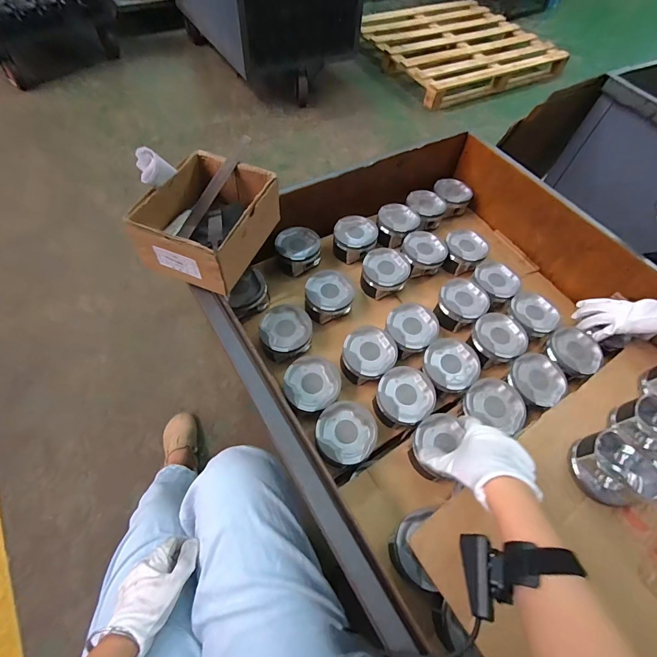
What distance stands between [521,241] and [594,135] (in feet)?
2.32

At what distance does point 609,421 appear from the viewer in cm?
54.7

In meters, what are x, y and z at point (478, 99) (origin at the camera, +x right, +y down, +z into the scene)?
(0.982, -1.507, 2.330)

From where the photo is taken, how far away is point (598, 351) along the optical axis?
631 millimetres

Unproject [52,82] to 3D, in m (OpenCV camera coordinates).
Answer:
(-1.413, -1.260, 1.814)

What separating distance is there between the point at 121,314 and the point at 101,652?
38.23 inches

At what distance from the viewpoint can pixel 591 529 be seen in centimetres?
48.9

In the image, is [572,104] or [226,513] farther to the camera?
[572,104]

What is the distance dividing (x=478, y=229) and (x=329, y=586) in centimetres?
80.5

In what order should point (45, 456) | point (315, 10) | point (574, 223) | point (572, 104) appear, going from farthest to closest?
point (315, 10), point (572, 104), point (45, 456), point (574, 223)

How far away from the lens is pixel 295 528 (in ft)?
1.66

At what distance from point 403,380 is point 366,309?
0.609ft

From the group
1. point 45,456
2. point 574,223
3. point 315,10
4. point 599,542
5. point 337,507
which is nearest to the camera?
point 337,507

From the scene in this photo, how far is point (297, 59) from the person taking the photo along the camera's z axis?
72.72 inches

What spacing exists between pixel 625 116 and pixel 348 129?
126.1cm

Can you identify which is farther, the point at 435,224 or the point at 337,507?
the point at 435,224

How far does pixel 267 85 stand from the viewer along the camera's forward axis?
1837 mm

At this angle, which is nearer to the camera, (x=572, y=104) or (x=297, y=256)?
(x=297, y=256)

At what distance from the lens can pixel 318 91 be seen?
2.02m

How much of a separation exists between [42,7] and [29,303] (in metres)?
1.72

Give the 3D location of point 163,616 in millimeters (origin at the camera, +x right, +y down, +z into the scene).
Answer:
(-202, 352, 433)

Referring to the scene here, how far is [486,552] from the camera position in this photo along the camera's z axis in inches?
13.91

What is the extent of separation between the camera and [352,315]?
0.71 m
